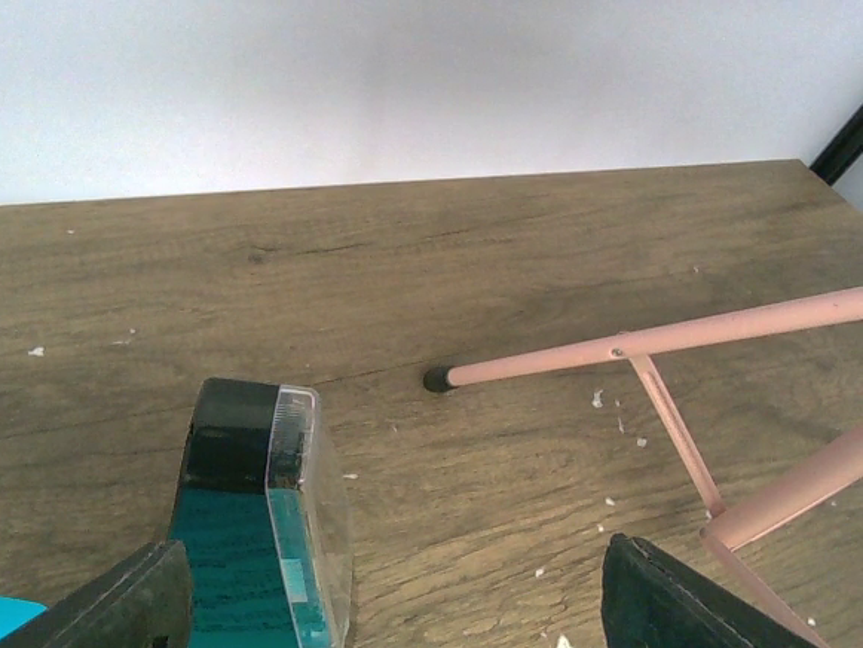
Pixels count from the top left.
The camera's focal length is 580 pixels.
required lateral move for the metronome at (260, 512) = left
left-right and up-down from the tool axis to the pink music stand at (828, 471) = 0.21 meters to the right, 0.09 meters down
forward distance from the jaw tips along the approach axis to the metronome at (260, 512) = 0.07 meters
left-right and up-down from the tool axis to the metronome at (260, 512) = 0.04 meters to the left, 0.04 meters down
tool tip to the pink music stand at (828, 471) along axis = 0.16 meters
